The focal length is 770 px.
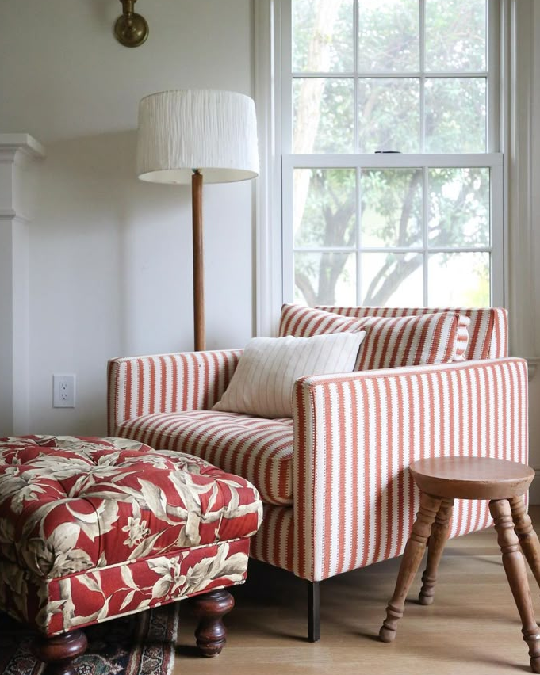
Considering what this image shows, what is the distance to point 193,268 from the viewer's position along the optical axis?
2866 millimetres

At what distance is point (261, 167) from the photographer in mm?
2995

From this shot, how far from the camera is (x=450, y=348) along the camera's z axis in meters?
2.19

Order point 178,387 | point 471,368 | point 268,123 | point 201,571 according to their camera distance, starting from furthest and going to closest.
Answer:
point 268,123, point 178,387, point 471,368, point 201,571

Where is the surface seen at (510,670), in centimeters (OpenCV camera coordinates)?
(51, 70, 162)

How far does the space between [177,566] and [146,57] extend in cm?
212

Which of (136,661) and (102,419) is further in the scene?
(102,419)

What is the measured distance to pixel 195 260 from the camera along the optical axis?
8.94 feet

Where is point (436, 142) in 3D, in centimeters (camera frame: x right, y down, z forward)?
(66, -77, 306)

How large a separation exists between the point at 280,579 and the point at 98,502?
93cm

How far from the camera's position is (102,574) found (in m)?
1.44

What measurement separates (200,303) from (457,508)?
3.81ft

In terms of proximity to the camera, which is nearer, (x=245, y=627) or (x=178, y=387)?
(x=245, y=627)

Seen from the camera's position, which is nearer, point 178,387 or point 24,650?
point 24,650

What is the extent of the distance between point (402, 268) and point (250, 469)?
1460 millimetres

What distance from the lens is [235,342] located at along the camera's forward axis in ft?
9.87

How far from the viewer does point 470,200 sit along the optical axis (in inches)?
120

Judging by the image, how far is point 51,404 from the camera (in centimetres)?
301

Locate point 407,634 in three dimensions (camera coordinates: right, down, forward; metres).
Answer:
(0.32, 0.70, 1.80)

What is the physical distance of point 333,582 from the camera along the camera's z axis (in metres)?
2.17

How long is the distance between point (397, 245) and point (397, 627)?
1627 millimetres

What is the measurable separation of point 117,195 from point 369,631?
1892 mm

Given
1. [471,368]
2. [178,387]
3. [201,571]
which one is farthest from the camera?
[178,387]
